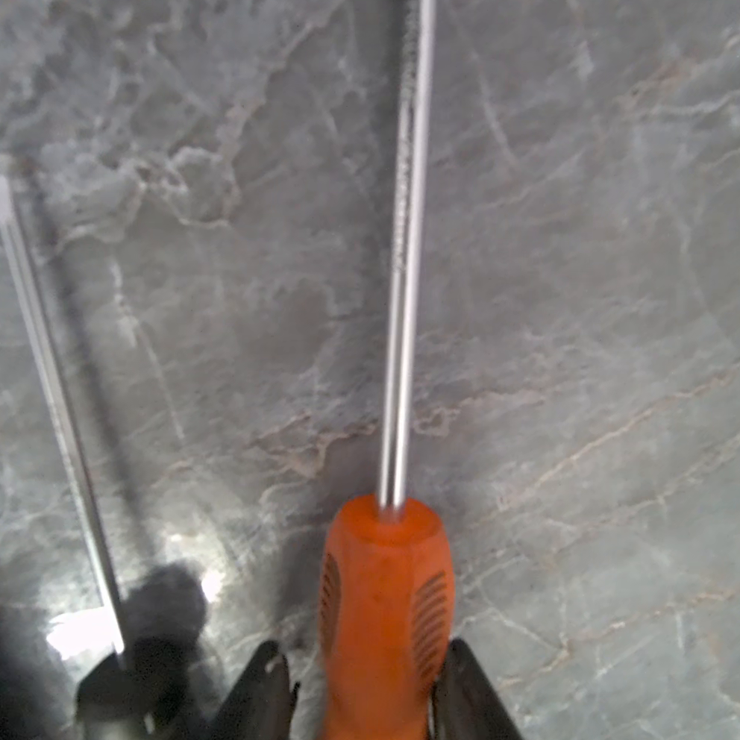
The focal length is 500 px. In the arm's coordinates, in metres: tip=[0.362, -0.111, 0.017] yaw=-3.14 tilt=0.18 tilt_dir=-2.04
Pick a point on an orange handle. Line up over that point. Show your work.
Orange handle: pixel (383, 574)
Going straight down, the gripper lands at: (358, 677)
Gap right in the image ≈ 0.003 m
Gap up in the image ≈ 0.029 m
Image right, in the arm's axes = (cos(yaw), sin(yaw)) = (cos(-3.14), sin(-3.14)) = (-1.000, -0.002)
Image up, in the arm's axes = (-sin(yaw), cos(yaw)) = (0.002, -1.000)
Move = gap right · image right + gap up · image up = 0.003 · (-1.000, -0.002) + 0.029 · (0.002, -1.000) = (-0.003, -0.029) m
New position = tip + move = (0.362, -0.111) + (-0.003, -0.029) = (0.359, -0.140) m
Distance to move = √((-0.003)² + (-0.029)²) = 0.029 m
Already lined up (within 0.02 m)? 0.029 ≥ 0.02, so no
